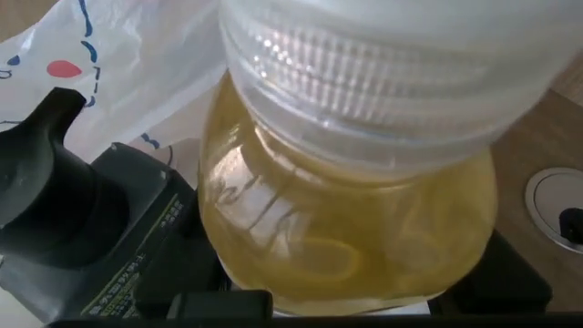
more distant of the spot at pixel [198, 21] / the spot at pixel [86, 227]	The spot at pixel [198, 21]
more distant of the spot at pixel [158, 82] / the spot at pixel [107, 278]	The spot at pixel [158, 82]
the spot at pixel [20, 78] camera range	12.0 centimetres
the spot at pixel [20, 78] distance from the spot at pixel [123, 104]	3.7 centimetres
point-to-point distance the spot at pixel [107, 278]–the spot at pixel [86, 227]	2.2 centimetres
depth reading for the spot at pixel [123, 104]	14.0 centimetres
